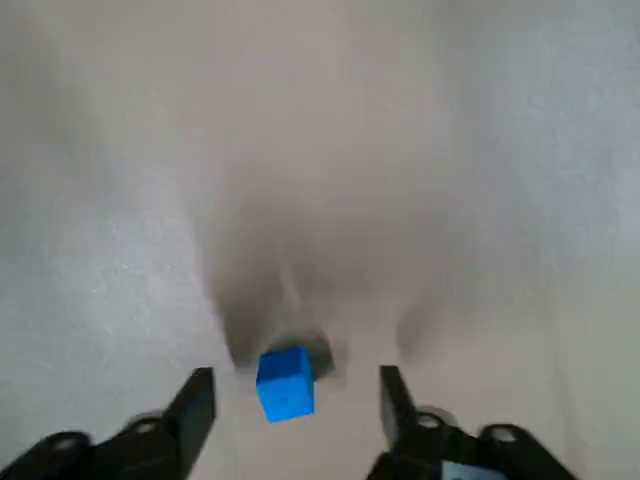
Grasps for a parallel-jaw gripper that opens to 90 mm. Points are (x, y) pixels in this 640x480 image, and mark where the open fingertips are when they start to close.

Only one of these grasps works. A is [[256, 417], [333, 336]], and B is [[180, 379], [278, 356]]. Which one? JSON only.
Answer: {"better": "A", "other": "finger_hits_object"}

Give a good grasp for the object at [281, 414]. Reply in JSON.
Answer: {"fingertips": [[239, 385], [336, 362]]}

